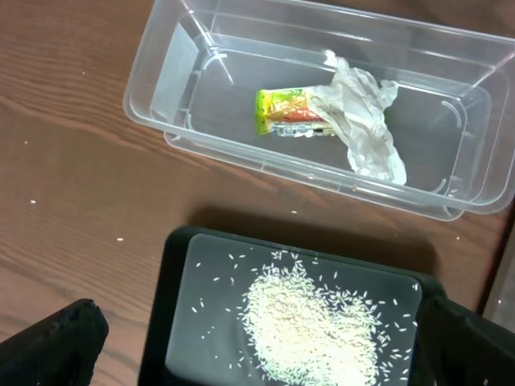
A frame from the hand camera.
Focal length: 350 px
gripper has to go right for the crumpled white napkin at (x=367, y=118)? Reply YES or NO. YES
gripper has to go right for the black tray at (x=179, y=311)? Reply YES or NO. NO
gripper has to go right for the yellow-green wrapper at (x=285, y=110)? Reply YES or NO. YES
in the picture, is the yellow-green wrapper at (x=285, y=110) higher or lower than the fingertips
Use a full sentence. The yellow-green wrapper at (x=285, y=110) is higher in the picture.
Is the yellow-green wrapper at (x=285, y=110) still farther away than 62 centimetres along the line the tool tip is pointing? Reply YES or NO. NO
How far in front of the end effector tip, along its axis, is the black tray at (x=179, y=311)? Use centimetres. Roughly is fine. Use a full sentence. Along the tool axis, the black tray at (x=179, y=311) sits beyond the tool tip by 22 centimetres.
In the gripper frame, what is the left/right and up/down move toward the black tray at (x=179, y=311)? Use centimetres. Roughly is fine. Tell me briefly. Go 9 centimetres to the left and 22 centimetres down.
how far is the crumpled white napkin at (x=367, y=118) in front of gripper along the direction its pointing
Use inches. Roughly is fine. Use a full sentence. The fingertips would draw even with the crumpled white napkin at (x=367, y=118) after a forward move of 10 inches.
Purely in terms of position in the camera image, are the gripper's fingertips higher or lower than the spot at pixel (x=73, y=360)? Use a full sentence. The gripper's fingertips are higher in the camera image.
